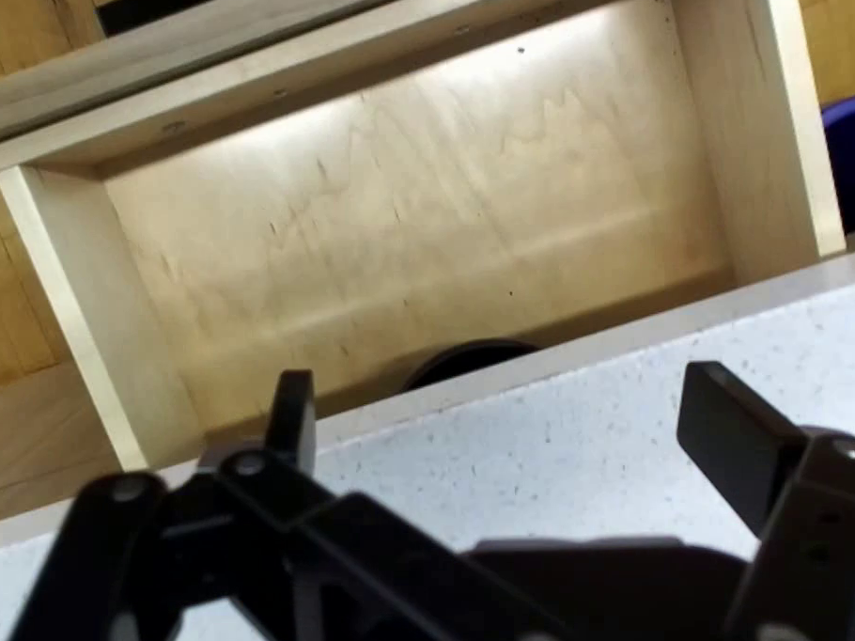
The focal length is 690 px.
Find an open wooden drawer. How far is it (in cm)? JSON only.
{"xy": [420, 200], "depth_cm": 40.8}
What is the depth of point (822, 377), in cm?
27.1
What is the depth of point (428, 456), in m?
0.28
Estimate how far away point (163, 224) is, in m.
0.42
